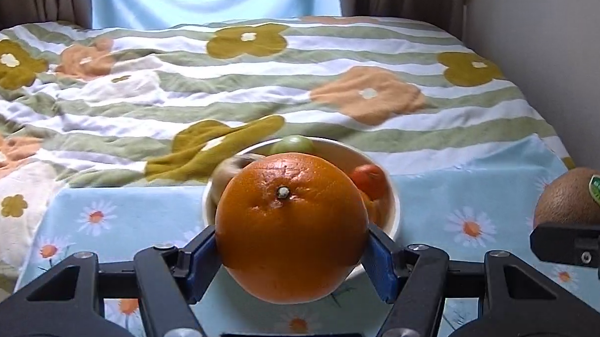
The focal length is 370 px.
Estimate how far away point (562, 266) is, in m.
0.315
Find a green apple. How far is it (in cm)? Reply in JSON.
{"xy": [293, 143], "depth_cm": 41.2}
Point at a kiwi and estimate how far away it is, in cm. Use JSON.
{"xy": [566, 201], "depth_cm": 13.9}
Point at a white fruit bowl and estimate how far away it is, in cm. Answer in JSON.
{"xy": [346, 156], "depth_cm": 42.9}
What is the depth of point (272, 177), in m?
0.127
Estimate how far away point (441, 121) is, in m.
0.823
